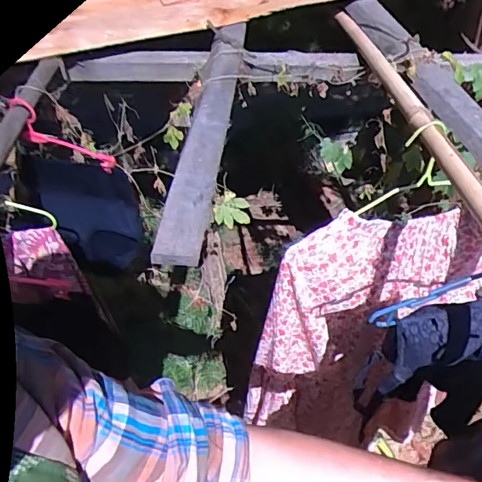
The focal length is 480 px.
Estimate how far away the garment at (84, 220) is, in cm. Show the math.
Edge pixels: (25, 157), (140, 265)
True span ≈ 27.2 cm
Apparent span = √((140 − 25)² + (265 − 157)²) = 158 px
Distance = focal length × true span / apparent span = 480 × 27.2 / 158 = 82.6 cm
